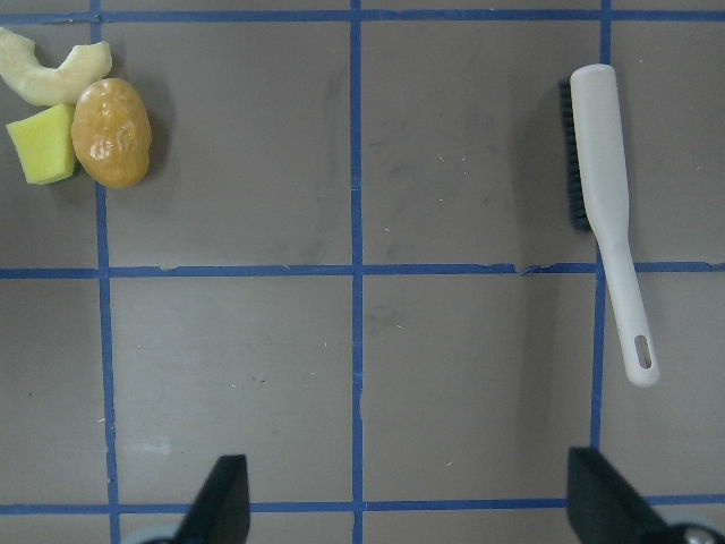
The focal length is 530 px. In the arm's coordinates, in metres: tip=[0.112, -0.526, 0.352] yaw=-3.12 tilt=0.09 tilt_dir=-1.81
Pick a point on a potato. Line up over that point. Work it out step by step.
Potato: pixel (111, 129)
Going straight down, the gripper lands at: (372, 327)
Offset right in the picture: about -0.220 m
Offset up in the picture: about 0.182 m
Picture right, in the arm's axes = (cos(yaw), sin(yaw)) = (cos(-3.12), sin(-3.12)) = (-1.000, -0.022)
Picture up, in the arm's axes = (-sin(yaw), cos(yaw)) = (0.022, -1.000)
Move = offset right * picture right + offset up * picture up = -0.220 * (-1.000, -0.022) + 0.182 * (0.022, -1.000) = (0.224, -0.177) m
New position = tip + move = (0.112, -0.526) + (0.224, -0.177) = (0.336, -0.703) m
Distance to move = sqrt(0.224^2 + (-0.177)^2) = 0.285 m
Lined up before moving (within 0.02 m)? 0.285 >= 0.02, so no
